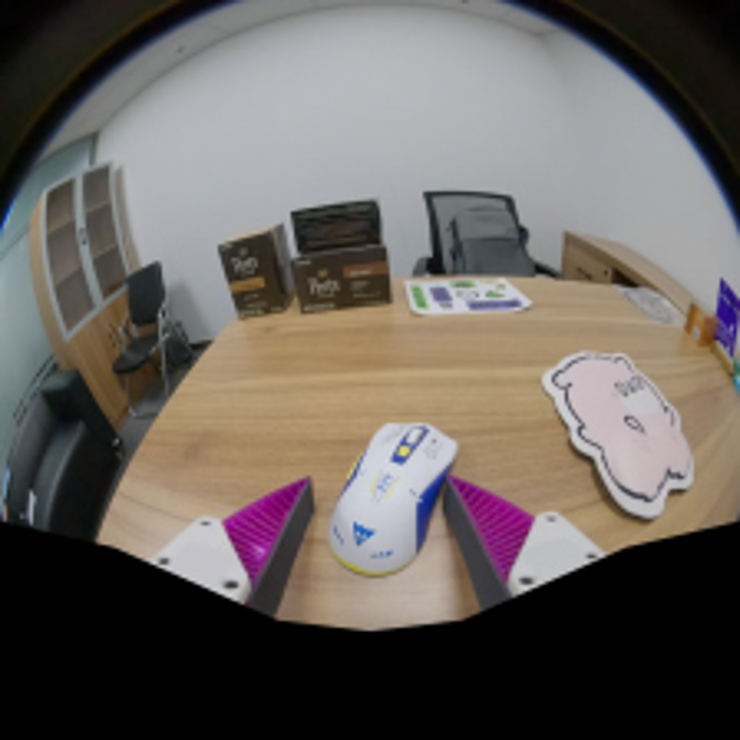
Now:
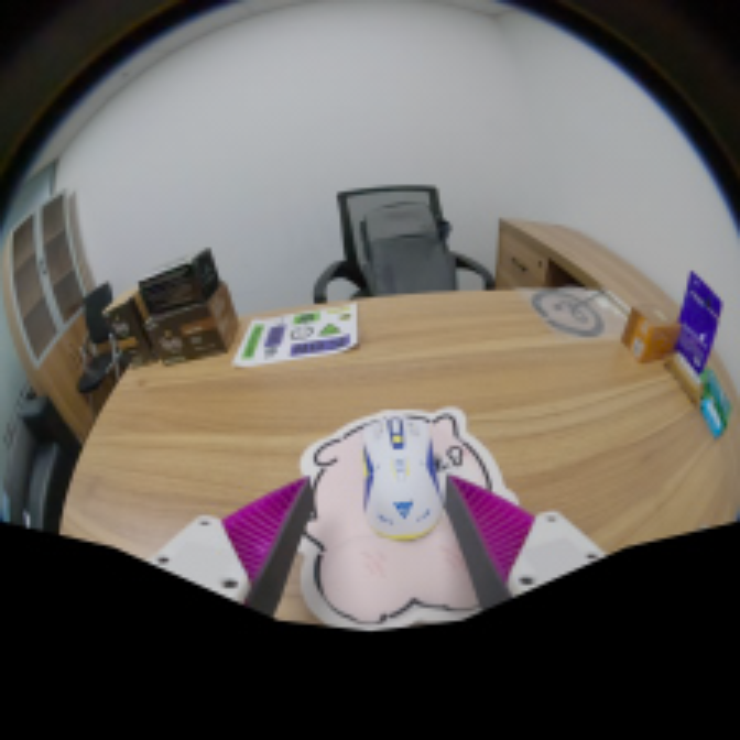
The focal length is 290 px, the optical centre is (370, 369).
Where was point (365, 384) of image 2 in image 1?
[553, 334]
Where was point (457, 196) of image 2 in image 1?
[522, 208]
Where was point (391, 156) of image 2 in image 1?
[465, 165]
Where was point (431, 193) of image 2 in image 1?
[507, 201]
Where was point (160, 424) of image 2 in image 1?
[329, 364]
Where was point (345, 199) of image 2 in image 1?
[430, 199]
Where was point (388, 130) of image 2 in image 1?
[462, 140]
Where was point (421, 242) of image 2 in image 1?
[505, 245]
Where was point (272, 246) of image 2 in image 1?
hidden
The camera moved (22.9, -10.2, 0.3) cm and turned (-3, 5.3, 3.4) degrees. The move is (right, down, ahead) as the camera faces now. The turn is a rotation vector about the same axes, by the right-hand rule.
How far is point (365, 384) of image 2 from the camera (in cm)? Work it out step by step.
Same point in image 1: (553, 334)
Lens distortion: too large to triangulate
Depth ≈ 36.3 cm
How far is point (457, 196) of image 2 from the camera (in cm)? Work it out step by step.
Same point in image 1: (522, 208)
Lens distortion: too large to triangulate
Depth ≈ 135.4 cm
